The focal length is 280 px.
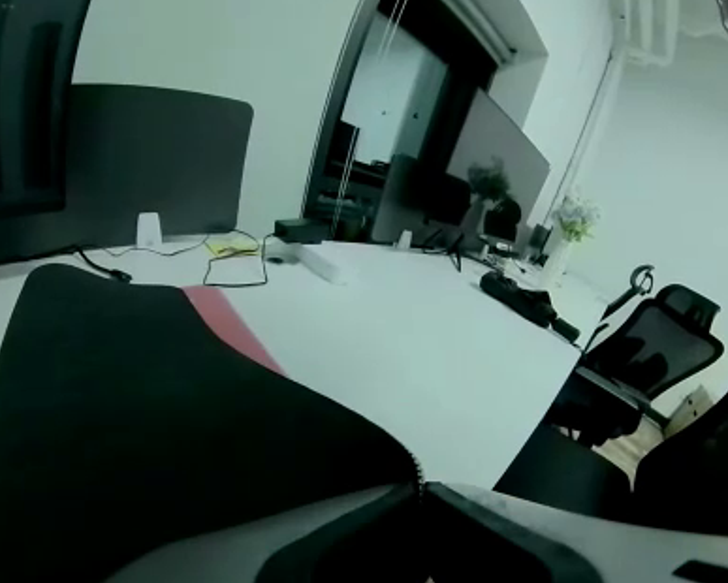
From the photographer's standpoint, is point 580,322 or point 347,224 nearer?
point 580,322

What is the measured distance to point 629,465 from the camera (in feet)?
3.97

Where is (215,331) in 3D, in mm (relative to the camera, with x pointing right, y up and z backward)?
(-158, -38, -289)

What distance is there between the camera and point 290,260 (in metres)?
0.55

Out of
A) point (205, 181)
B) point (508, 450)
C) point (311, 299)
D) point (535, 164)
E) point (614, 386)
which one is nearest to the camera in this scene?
point (508, 450)

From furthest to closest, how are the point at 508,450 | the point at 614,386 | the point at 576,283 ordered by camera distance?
1. the point at 576,283
2. the point at 614,386
3. the point at 508,450

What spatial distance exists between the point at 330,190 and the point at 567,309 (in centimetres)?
94.1

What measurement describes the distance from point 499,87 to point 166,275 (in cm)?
160.9

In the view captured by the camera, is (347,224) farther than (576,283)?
No

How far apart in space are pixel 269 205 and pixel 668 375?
1.67 meters

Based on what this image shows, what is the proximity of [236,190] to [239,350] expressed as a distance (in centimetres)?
38.1

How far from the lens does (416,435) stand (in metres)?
0.22

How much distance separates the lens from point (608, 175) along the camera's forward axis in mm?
1881

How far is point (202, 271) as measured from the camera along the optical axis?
422mm

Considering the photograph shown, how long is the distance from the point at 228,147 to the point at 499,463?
615 millimetres

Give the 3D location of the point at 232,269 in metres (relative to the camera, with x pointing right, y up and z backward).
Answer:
(-0.209, 0.038, -0.450)

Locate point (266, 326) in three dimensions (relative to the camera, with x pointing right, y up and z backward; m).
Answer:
(-0.113, -0.038, -0.326)

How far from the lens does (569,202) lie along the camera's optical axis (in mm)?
845

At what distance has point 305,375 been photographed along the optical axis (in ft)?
0.86

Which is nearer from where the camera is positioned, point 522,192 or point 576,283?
point 522,192

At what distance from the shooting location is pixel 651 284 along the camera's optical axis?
3.762 feet

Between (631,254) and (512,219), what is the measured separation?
1824 millimetres

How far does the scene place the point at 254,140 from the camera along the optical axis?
0.70 meters
